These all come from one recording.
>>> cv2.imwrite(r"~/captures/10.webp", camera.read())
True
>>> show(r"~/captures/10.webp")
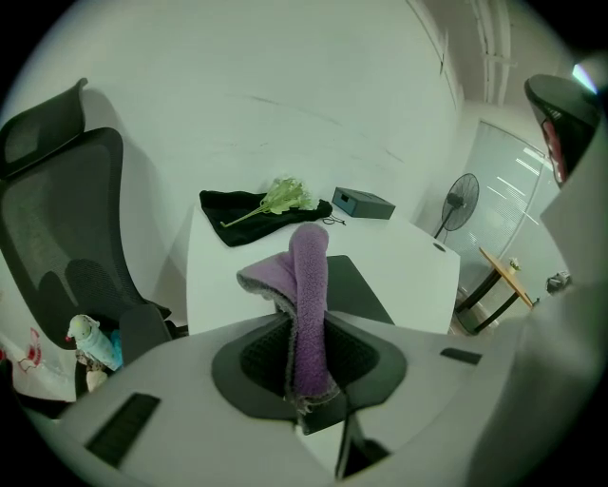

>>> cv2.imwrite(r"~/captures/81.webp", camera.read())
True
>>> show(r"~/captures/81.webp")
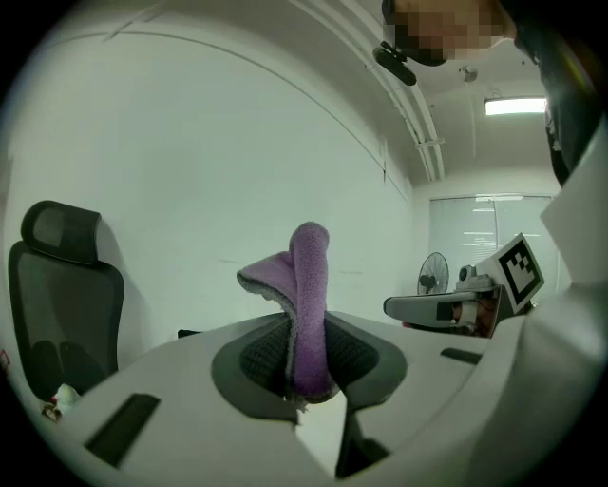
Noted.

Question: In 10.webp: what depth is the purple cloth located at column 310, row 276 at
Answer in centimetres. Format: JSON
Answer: {"estimate_cm": 10.5}

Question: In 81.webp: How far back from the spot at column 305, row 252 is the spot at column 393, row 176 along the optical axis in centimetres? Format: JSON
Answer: {"estimate_cm": 137.5}

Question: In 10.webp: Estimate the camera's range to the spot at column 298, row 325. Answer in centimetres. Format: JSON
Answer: {"estimate_cm": 9.2}

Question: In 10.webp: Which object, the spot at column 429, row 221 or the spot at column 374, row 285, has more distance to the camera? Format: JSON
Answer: {"estimate": "spot at column 429, row 221"}

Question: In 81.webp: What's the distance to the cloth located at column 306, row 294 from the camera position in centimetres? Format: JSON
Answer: {"estimate_cm": 10.0}

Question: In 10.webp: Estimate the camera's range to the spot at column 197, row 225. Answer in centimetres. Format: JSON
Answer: {"estimate_cm": 27.8}

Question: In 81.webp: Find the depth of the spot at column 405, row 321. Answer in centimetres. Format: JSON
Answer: {"estimate_cm": 13.6}

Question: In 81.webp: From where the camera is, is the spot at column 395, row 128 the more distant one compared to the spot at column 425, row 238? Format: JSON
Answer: {"estimate": false}

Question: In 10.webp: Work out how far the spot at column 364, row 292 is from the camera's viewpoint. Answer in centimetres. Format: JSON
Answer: {"estimate_cm": 20.3}

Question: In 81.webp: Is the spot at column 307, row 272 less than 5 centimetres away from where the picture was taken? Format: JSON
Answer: {"estimate": false}

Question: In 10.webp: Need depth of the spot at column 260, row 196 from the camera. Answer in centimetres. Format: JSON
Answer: {"estimate_cm": 42.9}

